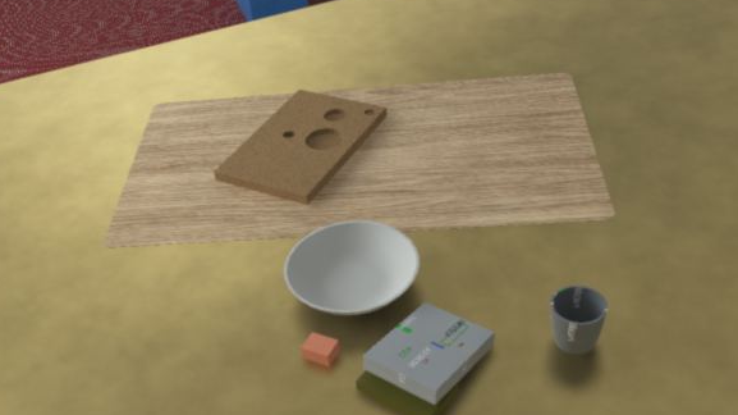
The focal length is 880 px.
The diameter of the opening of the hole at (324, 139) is 5cm.
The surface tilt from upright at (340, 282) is 90 degrees.
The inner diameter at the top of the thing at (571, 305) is 5cm.
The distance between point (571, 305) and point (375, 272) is 21cm.
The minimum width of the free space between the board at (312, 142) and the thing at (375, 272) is 9cm.
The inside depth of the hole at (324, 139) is 1cm.
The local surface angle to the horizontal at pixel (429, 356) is 10 degrees.
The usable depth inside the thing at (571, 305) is 4cm.
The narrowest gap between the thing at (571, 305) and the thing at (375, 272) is 14cm.
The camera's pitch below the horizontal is 38 degrees.
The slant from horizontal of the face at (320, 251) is 41 degrees.
